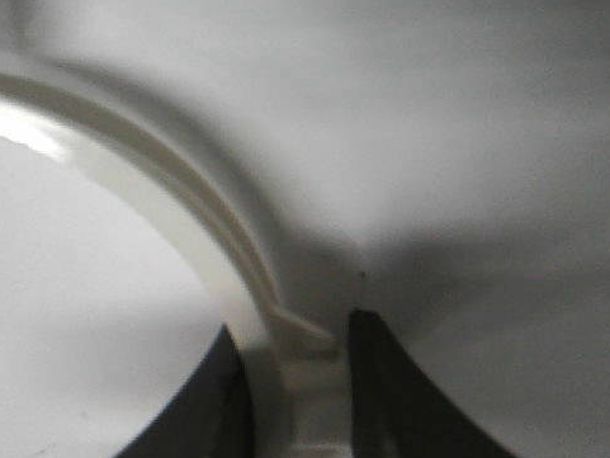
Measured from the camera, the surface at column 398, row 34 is 11cm away.
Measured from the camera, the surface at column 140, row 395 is 14cm away.
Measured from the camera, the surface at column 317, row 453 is 13cm away.
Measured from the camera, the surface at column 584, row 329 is 13cm away.
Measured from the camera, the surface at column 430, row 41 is 11cm away.
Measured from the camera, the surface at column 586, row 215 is 12cm away.
